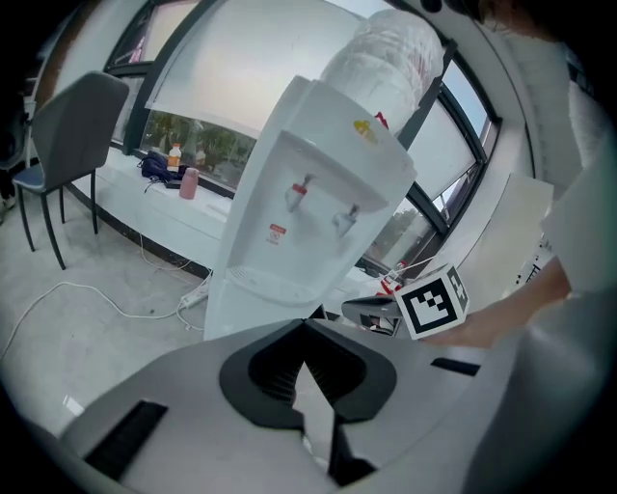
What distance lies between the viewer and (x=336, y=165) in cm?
22.5

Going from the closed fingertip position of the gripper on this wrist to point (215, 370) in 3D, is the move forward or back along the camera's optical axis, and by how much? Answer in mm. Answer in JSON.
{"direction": "back", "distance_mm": 70}

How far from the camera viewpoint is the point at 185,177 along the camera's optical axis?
1.707 ft

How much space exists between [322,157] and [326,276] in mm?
275

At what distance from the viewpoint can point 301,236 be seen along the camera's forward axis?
32.0cm

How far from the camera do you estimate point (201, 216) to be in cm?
56.0

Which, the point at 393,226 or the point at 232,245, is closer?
the point at 232,245

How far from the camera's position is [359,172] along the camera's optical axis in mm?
228

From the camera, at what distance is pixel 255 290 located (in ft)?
1.005

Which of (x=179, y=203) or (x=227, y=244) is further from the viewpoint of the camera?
(x=179, y=203)

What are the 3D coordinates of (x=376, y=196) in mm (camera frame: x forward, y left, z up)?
(260, -137, 97)

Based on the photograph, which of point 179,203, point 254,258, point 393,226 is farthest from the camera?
point 393,226

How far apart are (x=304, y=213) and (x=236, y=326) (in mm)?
390

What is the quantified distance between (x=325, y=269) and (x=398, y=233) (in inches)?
43.59

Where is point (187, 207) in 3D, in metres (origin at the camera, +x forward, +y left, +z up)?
(0.534, 0.529, 0.169)

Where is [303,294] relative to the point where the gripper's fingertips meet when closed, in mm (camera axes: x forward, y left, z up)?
(258, 16, -74)

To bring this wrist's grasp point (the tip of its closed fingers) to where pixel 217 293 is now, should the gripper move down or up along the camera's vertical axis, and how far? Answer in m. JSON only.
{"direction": "down", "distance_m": 0.070}

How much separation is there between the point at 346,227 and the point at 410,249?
4.389 ft

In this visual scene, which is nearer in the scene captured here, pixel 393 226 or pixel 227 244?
pixel 227 244

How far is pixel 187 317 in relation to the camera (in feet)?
1.654

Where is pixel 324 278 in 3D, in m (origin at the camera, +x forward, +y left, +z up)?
(0.376, -0.048, -0.086)

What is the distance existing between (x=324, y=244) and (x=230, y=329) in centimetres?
39.1

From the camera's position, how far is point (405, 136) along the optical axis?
65.2 cm

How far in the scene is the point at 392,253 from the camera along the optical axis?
4.101ft

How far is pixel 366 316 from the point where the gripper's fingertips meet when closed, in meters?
0.142

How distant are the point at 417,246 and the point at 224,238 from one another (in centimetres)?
152.0

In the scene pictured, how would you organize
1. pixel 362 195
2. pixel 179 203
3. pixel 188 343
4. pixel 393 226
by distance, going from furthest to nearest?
pixel 393 226, pixel 179 203, pixel 188 343, pixel 362 195
